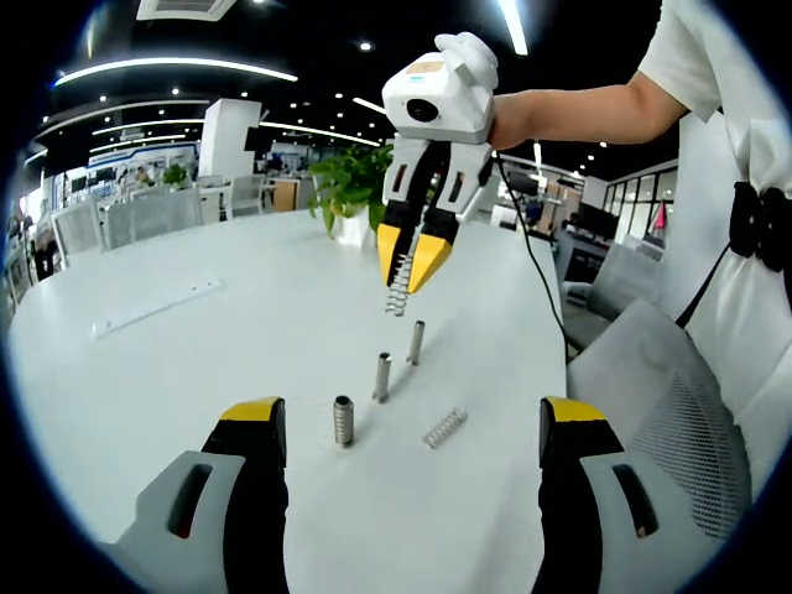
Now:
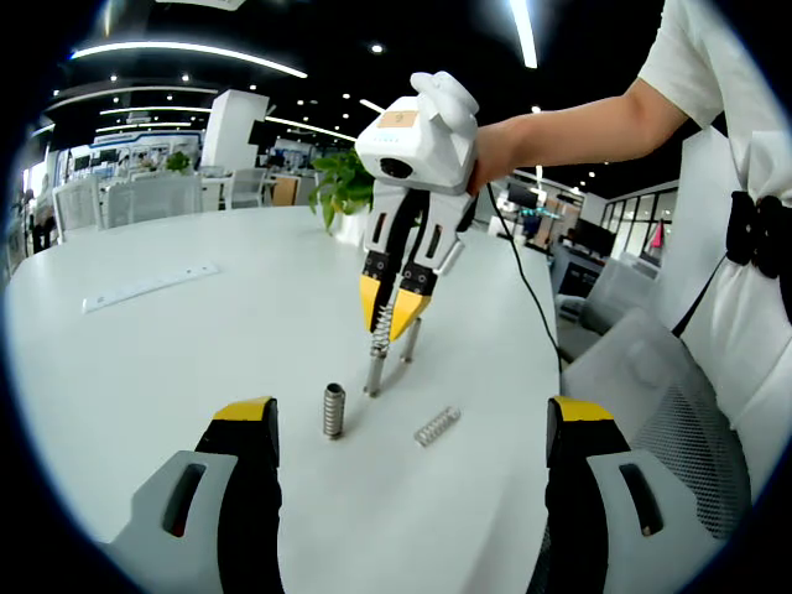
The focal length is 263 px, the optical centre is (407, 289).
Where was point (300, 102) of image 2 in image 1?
[293, 105]
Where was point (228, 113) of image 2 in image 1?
[221, 121]
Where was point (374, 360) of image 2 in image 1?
[381, 366]
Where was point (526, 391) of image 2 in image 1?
[532, 386]
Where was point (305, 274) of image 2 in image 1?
[308, 281]
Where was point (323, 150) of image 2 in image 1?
[320, 150]
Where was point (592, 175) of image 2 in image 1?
[591, 158]
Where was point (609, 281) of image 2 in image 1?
[614, 265]
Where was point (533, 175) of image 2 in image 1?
[533, 161]
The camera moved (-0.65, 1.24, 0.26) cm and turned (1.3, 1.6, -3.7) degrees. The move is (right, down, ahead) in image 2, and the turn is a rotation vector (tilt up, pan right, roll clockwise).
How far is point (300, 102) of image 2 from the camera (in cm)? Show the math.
Same point in image 1: (293, 105)
Lens distortion: too large to triangulate
Estimated depth ≈ 465.0 cm
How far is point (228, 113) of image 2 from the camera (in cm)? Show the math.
Same point in image 1: (221, 121)
Lens distortion: too large to triangulate
Estimated depth ≈ 346.5 cm
